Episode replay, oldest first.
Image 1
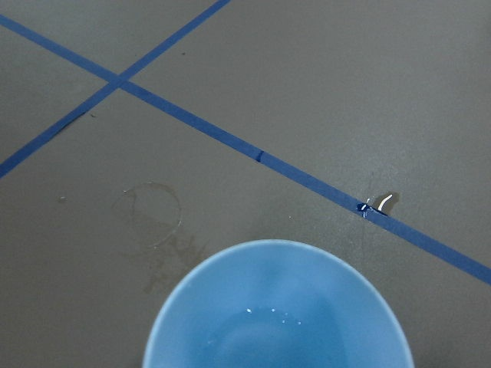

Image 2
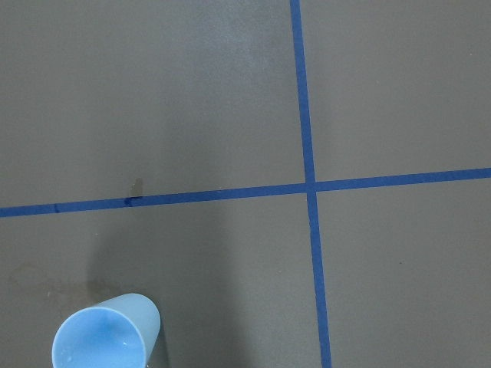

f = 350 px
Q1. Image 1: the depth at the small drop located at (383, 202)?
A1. 22.6cm

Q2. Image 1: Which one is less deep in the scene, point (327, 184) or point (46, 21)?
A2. point (327, 184)

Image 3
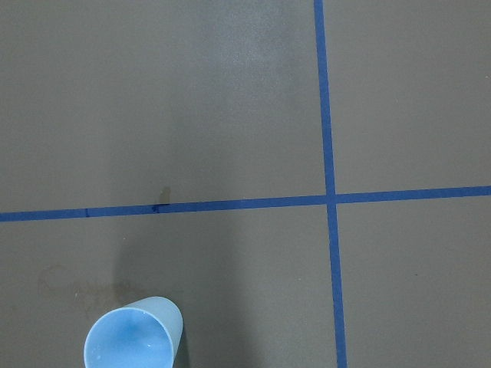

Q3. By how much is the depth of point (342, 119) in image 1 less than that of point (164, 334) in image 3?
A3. 9.8cm

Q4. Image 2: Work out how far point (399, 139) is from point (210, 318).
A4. 26.4cm

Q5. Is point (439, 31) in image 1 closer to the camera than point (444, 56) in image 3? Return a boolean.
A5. true

